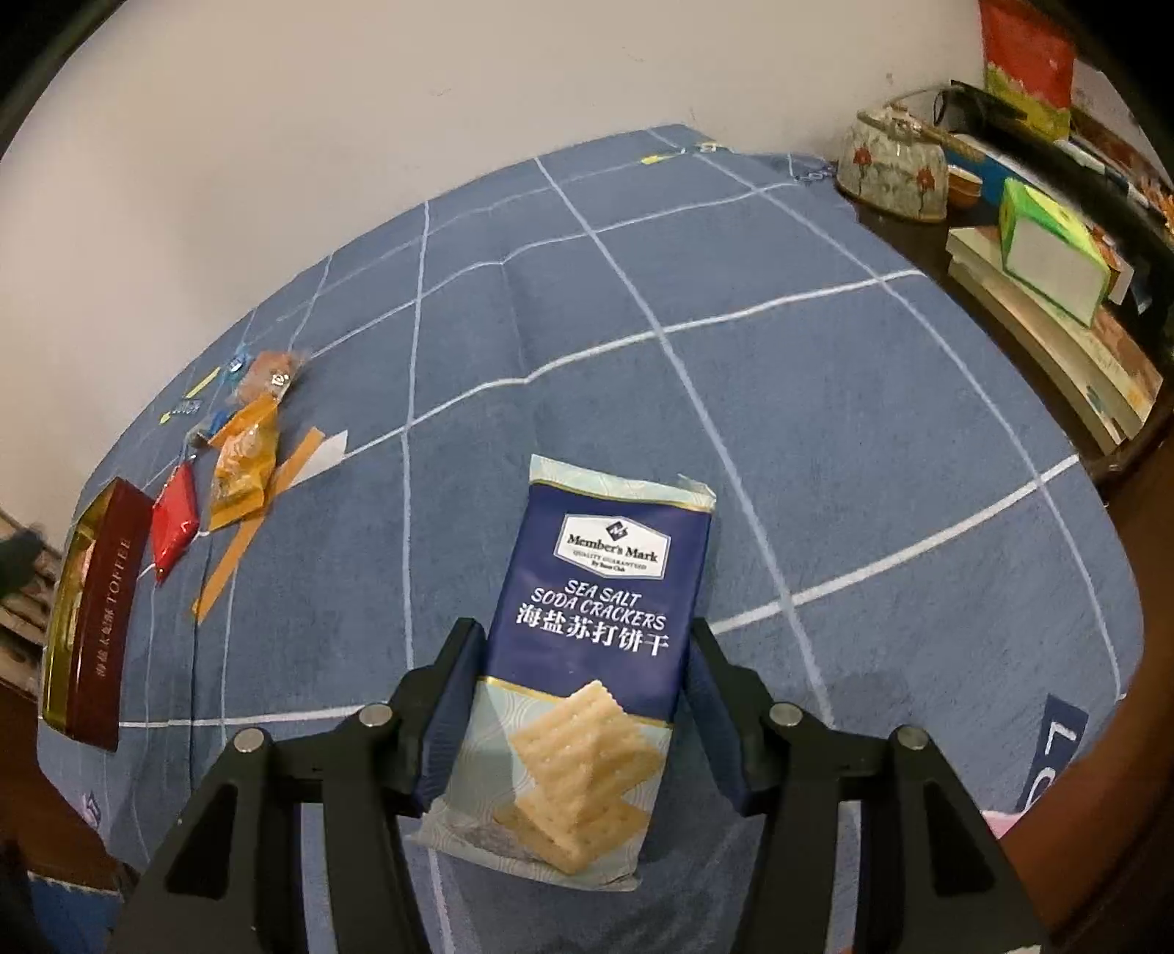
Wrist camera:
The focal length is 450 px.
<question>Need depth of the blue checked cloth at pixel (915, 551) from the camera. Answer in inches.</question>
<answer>4.6 inches</answer>
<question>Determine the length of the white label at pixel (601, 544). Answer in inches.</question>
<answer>1.2 inches</answer>
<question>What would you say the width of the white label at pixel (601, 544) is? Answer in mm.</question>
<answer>17 millimeters</answer>
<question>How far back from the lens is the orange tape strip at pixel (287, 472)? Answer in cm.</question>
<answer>21.8 centimeters</answer>
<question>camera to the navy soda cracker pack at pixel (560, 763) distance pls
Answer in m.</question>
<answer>0.094 meters</answer>
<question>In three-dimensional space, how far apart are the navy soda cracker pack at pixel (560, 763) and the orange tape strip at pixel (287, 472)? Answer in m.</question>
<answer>0.219 meters</answer>
